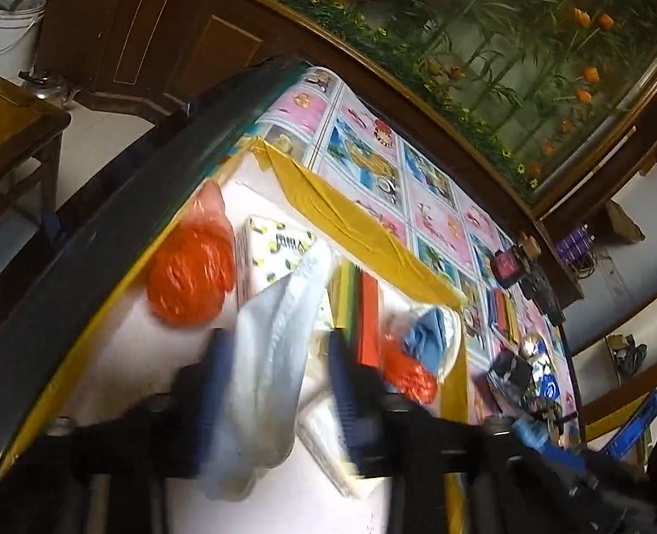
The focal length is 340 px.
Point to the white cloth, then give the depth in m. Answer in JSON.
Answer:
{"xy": [272, 358], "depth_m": 0.112}

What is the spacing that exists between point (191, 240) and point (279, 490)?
0.133m

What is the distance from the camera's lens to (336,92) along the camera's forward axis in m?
0.505

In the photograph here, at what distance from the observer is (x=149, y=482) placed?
0.049 metres

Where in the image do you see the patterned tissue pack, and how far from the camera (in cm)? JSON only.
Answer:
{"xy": [277, 246], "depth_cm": 20.3}

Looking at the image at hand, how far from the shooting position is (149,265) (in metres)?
0.131

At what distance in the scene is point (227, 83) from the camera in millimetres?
368

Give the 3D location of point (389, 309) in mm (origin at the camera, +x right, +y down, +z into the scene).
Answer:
(50, 34, 277)

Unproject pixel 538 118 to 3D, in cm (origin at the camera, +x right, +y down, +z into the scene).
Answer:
(96.4, -62.6, 120.9)

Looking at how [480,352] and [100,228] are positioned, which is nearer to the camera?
[100,228]

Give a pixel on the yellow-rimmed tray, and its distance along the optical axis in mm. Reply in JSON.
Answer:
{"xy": [366, 230], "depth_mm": 266}

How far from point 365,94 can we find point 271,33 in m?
0.418

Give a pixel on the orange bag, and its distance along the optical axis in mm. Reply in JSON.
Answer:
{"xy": [191, 274], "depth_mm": 138}

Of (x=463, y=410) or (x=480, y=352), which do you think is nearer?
(x=463, y=410)

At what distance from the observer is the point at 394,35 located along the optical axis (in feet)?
3.513

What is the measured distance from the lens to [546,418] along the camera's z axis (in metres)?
0.285

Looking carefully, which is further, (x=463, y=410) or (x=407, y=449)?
(x=463, y=410)

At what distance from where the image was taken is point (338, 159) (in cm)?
38.7

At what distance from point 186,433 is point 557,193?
1740mm

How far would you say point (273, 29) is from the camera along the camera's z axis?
100.9cm

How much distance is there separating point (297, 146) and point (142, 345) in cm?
25.8
